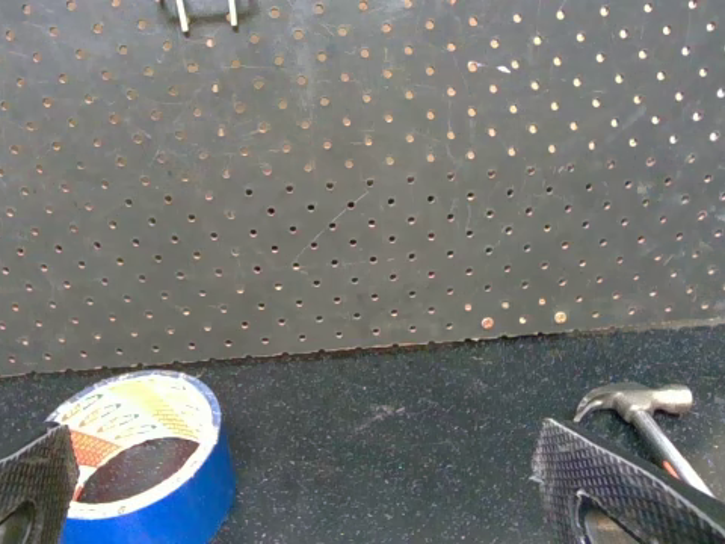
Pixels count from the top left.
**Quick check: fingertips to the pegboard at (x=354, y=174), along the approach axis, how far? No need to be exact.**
0.23 m

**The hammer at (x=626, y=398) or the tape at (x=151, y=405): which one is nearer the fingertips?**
the tape

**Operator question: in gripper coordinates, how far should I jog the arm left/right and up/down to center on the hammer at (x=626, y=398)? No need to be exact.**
right: 0.18 m and down: 0.12 m

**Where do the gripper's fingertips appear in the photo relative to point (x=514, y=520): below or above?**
above

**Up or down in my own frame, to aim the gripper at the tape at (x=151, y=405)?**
down

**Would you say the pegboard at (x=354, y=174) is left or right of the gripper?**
right

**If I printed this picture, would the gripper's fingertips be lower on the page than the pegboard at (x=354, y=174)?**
yes

